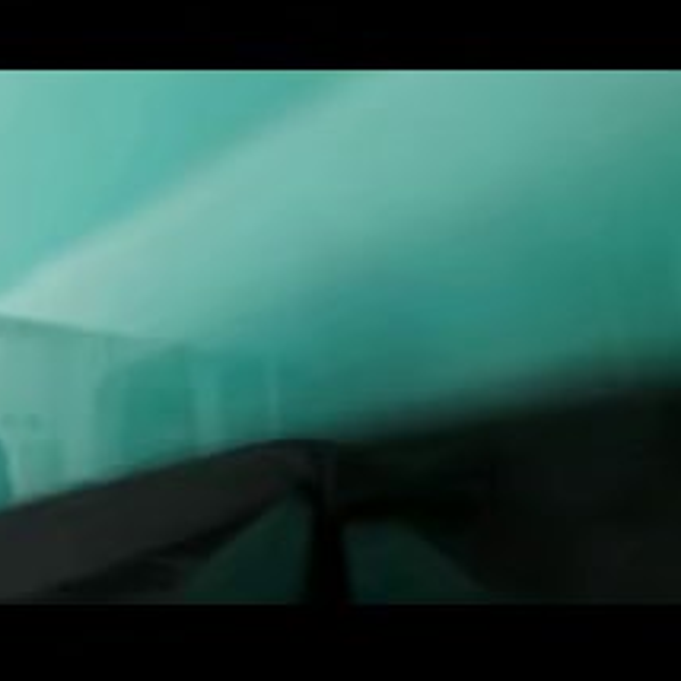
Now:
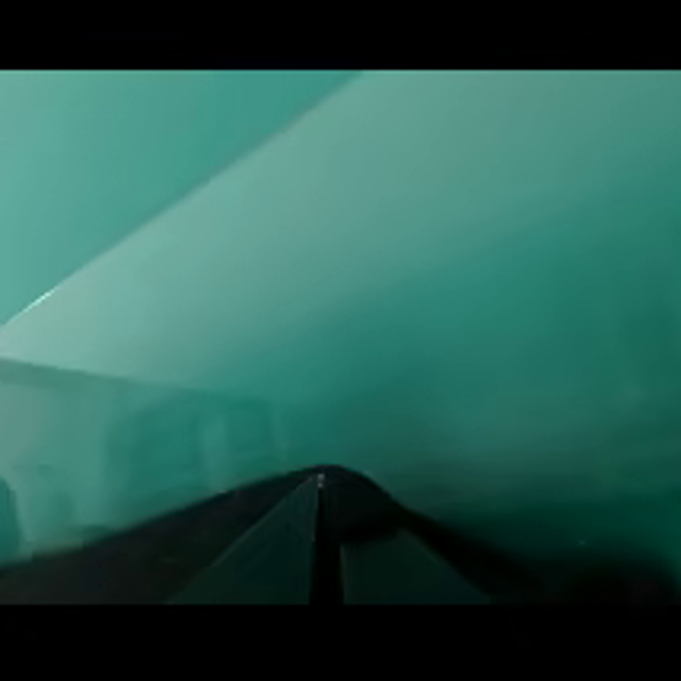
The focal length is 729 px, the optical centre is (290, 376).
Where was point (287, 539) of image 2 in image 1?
on the gripper
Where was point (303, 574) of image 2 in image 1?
on the gripper
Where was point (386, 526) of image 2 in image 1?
on the gripper
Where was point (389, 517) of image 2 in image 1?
on the gripper
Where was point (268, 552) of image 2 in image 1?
on the gripper
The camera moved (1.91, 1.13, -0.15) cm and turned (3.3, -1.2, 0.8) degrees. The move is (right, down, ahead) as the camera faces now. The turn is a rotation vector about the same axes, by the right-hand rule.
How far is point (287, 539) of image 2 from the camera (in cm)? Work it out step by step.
Same point in image 1: it moves with the camera, so can't triangulate
Estimated depth ~ 12.9 cm
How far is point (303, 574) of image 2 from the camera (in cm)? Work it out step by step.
Same point in image 1: it moves with the camera, so can't triangulate
Estimated depth ~ 12.3 cm
